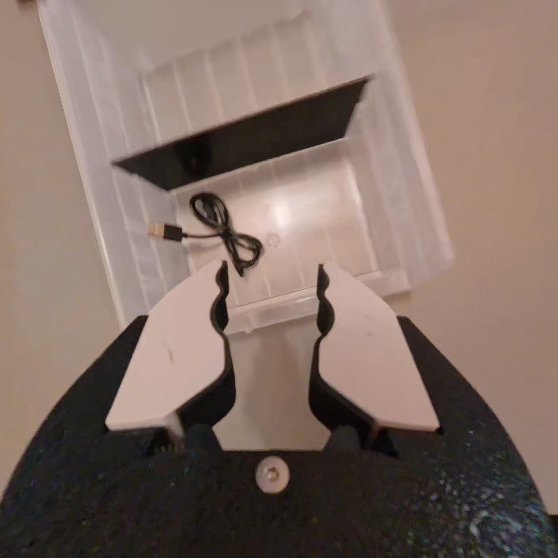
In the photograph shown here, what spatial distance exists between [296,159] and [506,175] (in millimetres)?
192

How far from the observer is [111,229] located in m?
0.192

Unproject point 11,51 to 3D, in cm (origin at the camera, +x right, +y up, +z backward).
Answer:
(-29.5, 24.9, -30.3)

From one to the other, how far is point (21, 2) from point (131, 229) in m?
0.325

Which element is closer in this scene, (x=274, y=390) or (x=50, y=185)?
(x=274, y=390)

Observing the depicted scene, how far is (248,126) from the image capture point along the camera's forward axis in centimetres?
21.1

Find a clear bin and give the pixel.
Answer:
(407, 207)

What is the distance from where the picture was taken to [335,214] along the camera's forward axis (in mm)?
270

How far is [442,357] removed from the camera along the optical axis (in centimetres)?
7.7

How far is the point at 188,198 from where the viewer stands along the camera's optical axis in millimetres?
282

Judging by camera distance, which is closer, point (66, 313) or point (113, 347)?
point (113, 347)

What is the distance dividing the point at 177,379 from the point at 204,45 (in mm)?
339

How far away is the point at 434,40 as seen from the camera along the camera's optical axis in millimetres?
264

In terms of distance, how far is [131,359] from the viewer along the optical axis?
0.245ft

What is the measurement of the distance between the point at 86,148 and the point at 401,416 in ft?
0.785

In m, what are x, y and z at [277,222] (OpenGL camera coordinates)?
(-0.002, 0.056, -0.274)

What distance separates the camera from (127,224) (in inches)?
8.24
